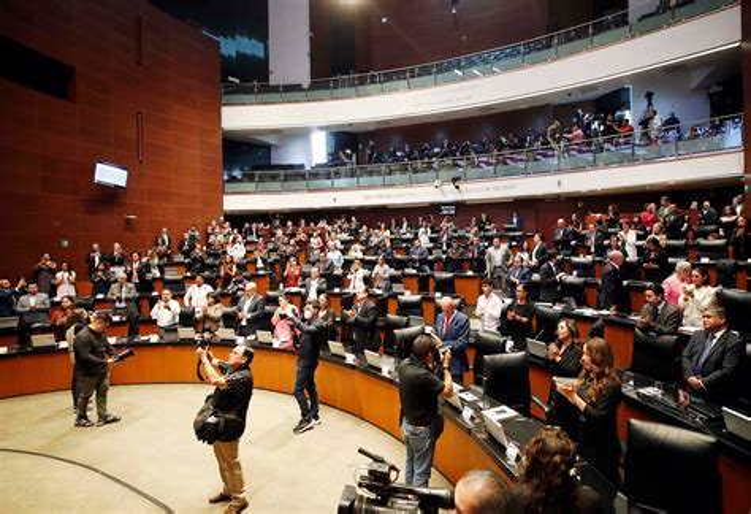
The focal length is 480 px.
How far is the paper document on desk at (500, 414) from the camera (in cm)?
369.5
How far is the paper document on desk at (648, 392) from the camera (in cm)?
389.6
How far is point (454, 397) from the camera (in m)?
3.977
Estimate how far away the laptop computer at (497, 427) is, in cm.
341.7
